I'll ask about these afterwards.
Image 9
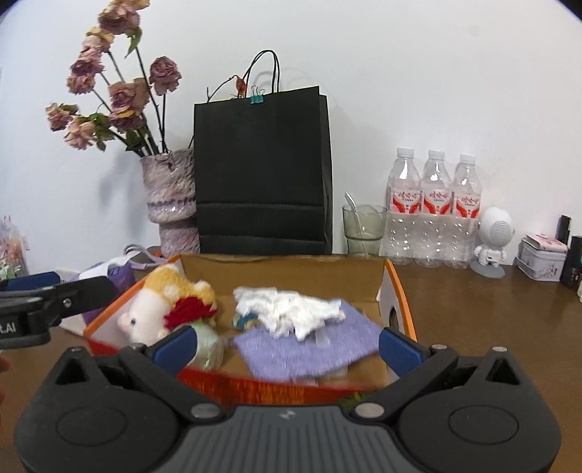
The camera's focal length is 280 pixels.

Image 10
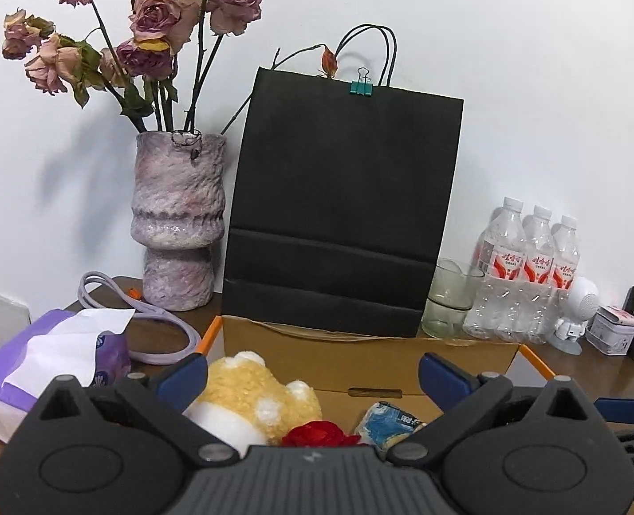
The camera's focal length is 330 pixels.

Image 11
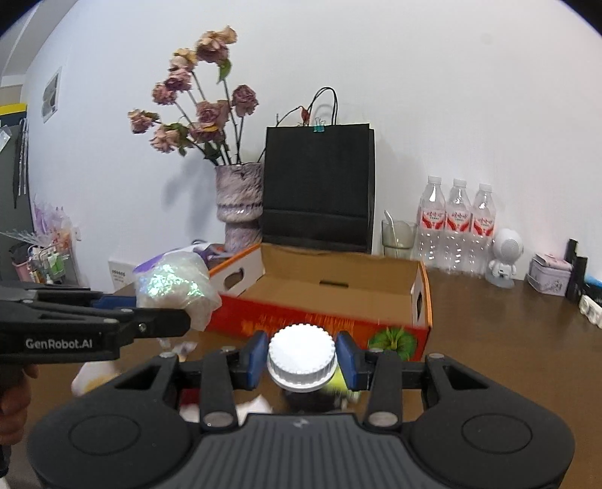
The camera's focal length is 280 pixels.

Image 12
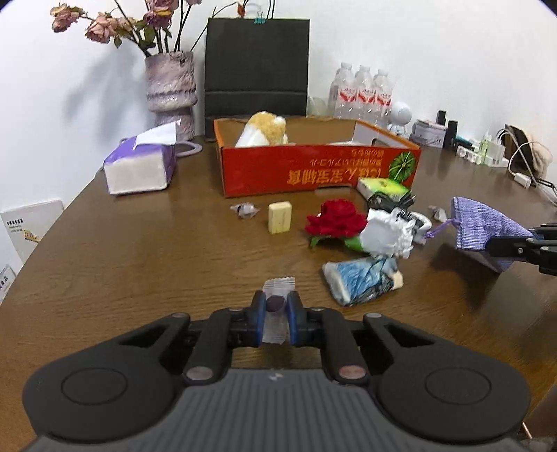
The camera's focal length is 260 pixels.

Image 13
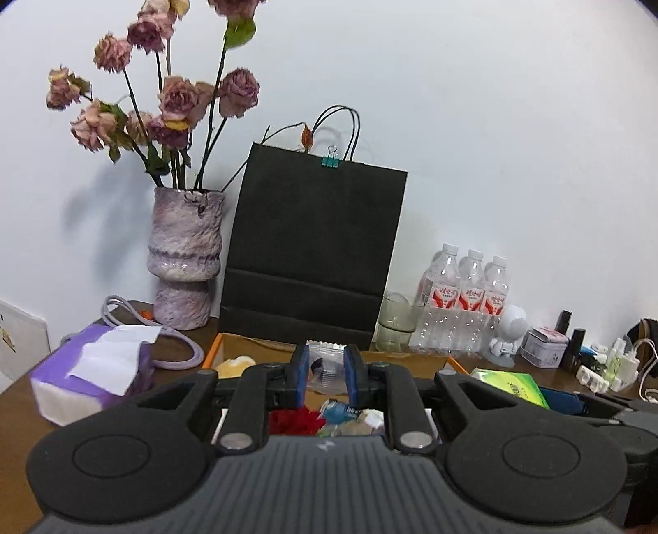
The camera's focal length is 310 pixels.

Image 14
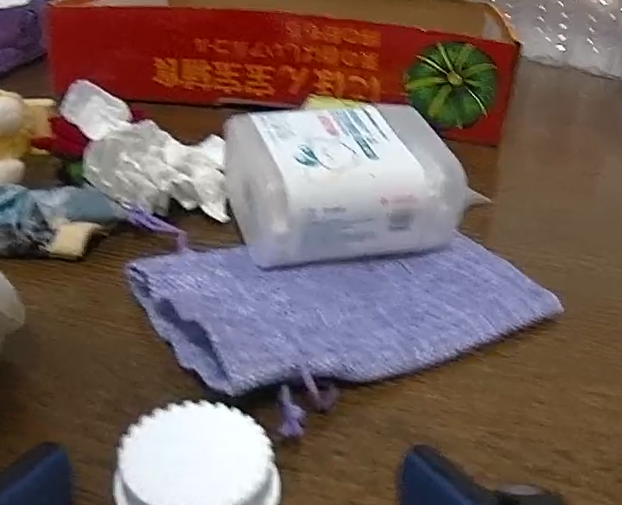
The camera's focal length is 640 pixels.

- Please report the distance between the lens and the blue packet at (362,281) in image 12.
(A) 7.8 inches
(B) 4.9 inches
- A
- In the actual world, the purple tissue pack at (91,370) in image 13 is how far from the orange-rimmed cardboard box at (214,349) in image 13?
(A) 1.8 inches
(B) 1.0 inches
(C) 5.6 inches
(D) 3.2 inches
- C
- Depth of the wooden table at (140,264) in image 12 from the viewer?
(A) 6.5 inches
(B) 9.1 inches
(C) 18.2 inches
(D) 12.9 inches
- B
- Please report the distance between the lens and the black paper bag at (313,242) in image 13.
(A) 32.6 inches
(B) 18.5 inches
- B
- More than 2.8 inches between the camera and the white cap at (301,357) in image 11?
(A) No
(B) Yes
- B
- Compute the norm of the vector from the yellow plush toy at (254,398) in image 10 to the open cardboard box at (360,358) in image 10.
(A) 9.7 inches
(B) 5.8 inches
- B
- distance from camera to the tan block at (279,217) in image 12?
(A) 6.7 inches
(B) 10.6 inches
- B
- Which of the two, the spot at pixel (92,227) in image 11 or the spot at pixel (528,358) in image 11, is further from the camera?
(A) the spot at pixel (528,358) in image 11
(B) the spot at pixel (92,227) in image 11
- B
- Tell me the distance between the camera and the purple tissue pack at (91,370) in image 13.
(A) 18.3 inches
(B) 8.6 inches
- B
